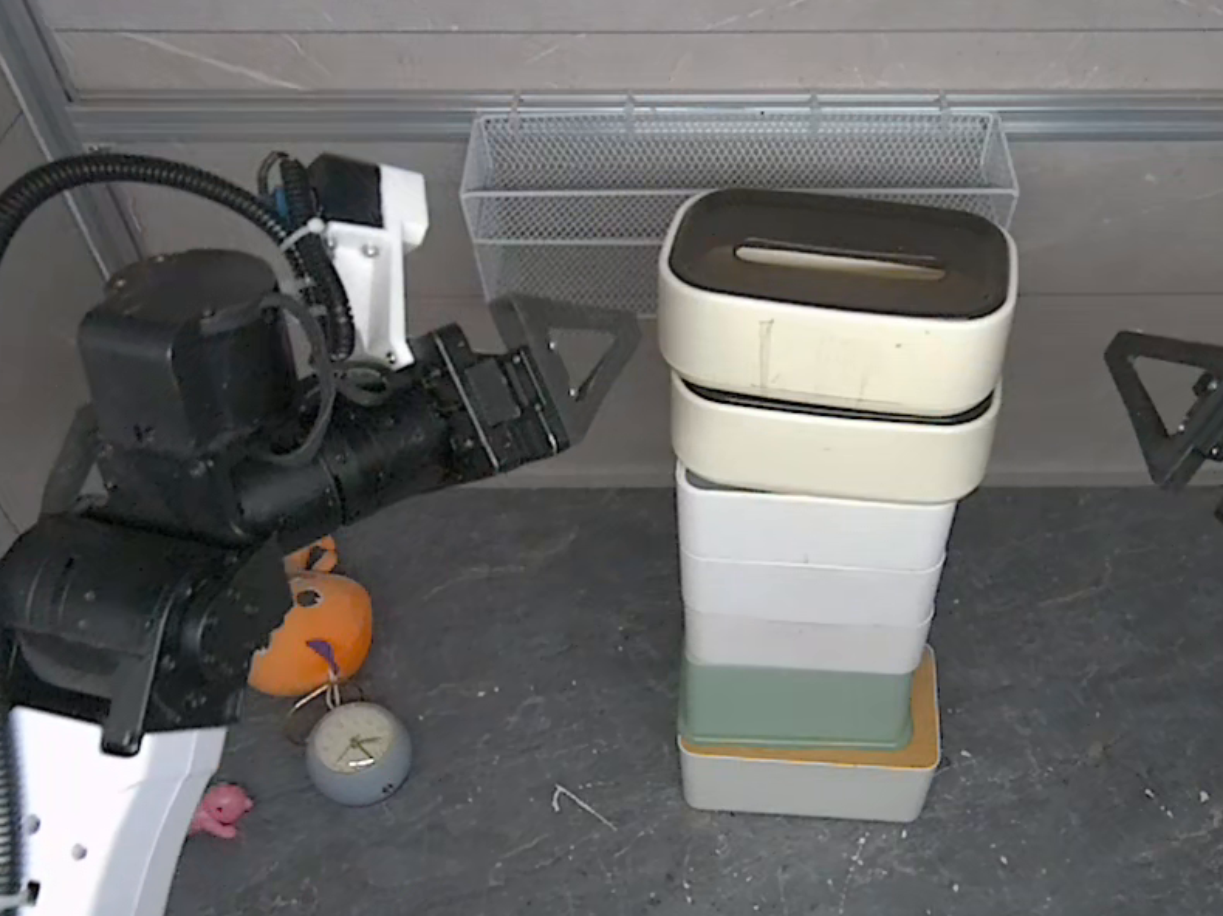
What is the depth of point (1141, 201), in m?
0.999
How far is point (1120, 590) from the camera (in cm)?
114.8
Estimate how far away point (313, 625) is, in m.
1.017
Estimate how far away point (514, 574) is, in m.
1.159
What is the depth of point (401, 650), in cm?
109.7
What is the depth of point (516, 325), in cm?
46.2
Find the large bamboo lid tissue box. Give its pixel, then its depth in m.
(833, 783), 0.961 m
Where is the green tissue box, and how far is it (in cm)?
(720, 703), 88.5 cm
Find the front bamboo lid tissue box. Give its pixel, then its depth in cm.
(723, 593), 78.1 cm
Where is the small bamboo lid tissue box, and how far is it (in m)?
(754, 641), 0.827 m
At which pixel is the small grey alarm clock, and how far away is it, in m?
(358, 751), 0.969 m
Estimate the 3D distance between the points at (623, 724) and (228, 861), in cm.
35.4
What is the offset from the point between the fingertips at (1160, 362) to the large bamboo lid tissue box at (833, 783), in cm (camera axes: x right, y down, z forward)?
-12.0, 28.0, 40.7
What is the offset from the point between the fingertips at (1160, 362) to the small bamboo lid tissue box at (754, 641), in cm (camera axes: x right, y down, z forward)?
-19.1, 15.1, 27.3
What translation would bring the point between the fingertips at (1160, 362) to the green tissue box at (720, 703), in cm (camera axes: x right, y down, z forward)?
-21.6, 20.3, 33.1
